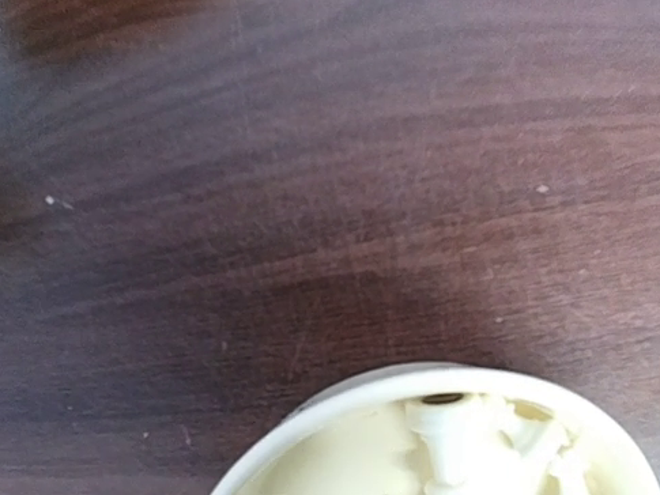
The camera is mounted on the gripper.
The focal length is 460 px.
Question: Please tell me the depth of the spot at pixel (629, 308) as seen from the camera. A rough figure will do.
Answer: 5in

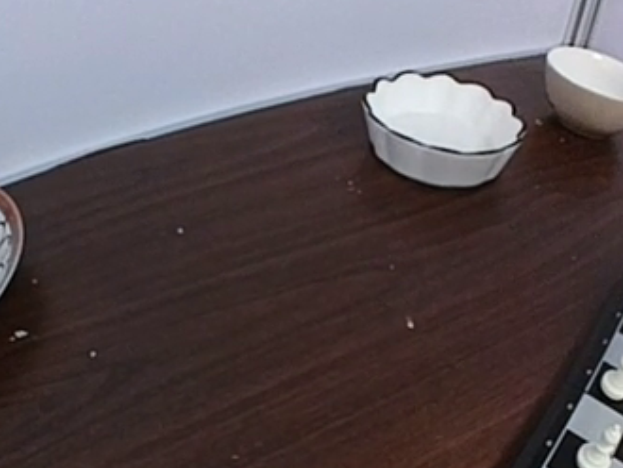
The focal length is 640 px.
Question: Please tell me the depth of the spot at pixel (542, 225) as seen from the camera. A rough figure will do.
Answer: 19in

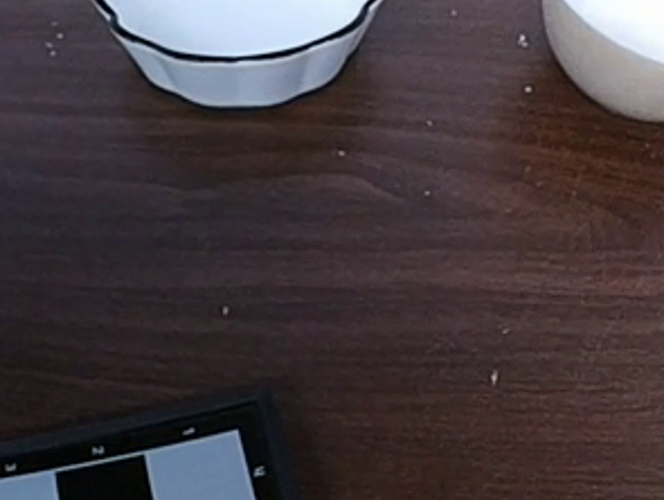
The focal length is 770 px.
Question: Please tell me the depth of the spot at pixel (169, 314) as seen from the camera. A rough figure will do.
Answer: 12in

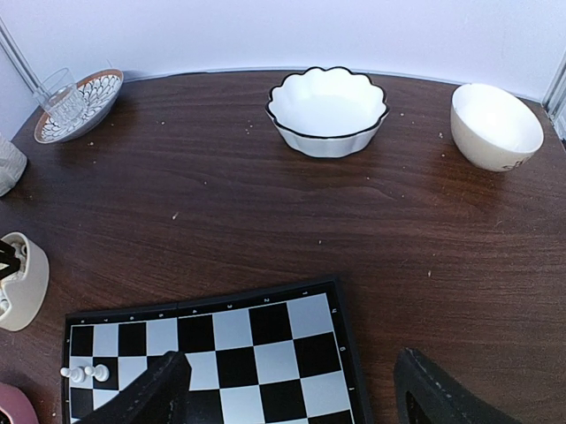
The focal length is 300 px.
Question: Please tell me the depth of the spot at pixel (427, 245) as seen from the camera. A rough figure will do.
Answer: 10in

